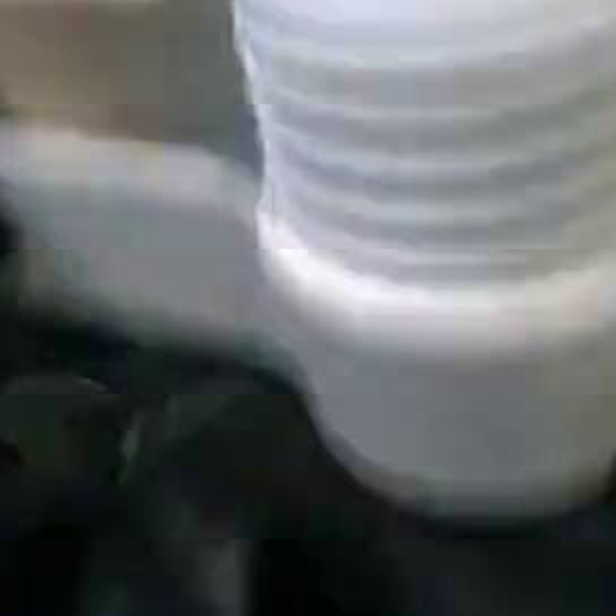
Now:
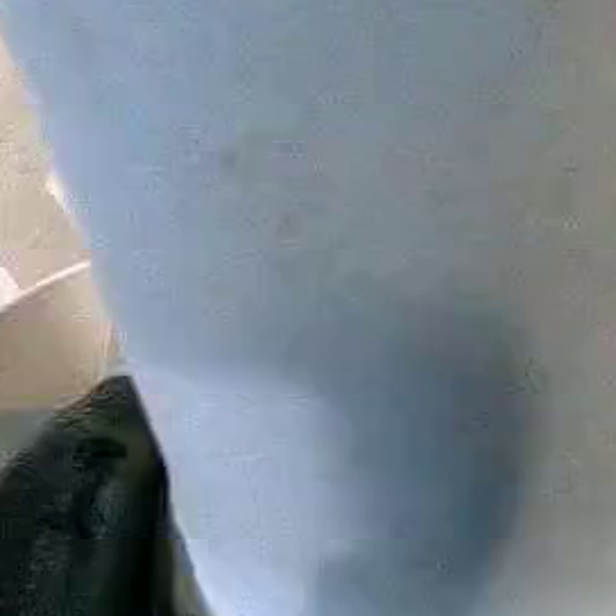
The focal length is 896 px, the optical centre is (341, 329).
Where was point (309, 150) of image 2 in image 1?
out of view
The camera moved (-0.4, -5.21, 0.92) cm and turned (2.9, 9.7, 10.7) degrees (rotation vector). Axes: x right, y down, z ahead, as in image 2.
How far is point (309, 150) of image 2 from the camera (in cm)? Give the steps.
Match in image 1: out of view, so can't triangulate
Depth by eye ~ 4.7 cm
